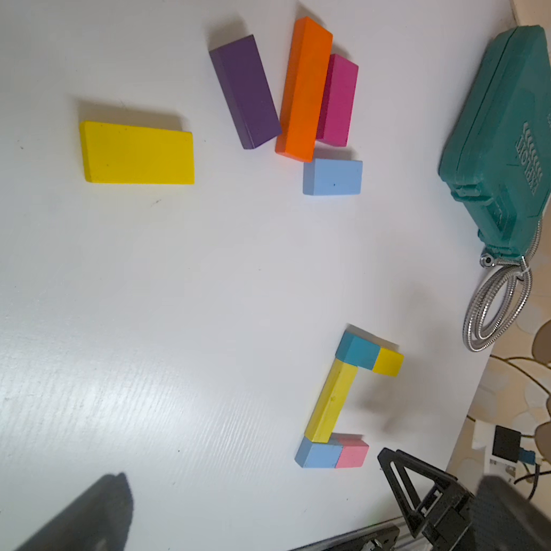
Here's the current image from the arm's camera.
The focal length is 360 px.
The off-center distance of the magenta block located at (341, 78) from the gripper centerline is 3.1 cm right.
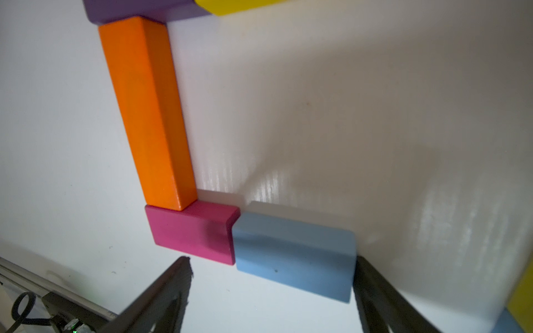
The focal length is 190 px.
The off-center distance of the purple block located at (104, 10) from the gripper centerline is 7.3 cm left.
